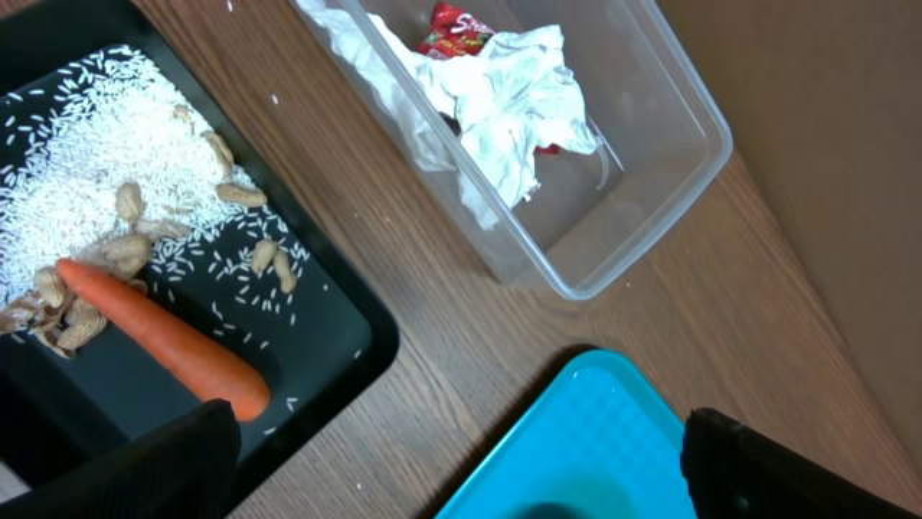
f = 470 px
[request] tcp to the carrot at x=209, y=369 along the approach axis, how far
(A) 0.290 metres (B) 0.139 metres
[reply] B
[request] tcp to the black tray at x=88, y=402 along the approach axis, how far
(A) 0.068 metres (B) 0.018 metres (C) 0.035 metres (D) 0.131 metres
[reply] D
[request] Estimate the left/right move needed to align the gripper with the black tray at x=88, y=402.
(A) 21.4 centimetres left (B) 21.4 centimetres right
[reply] A
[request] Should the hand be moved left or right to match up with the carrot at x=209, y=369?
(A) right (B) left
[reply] B
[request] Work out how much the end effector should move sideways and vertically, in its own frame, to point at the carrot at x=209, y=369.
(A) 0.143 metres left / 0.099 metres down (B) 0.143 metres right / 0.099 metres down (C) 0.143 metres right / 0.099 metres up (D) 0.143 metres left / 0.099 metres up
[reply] A
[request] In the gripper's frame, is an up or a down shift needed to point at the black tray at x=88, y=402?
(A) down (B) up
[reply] A
